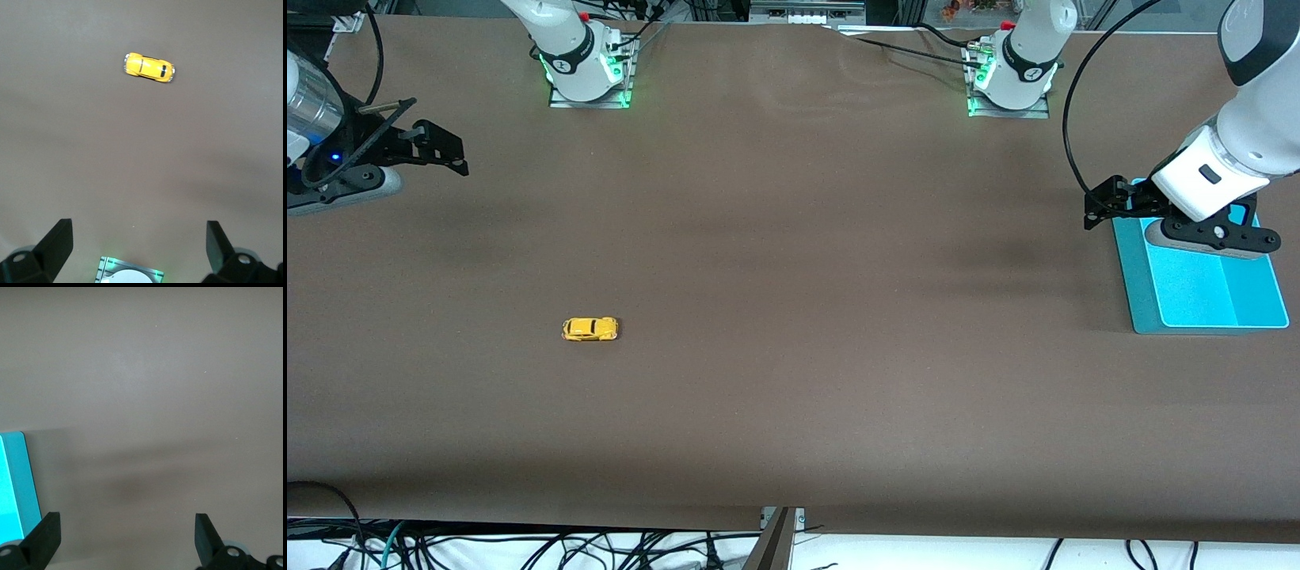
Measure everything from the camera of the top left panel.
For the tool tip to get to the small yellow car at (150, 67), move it 0.0 in to the right, 7.2 in up and 14.0 in forward.
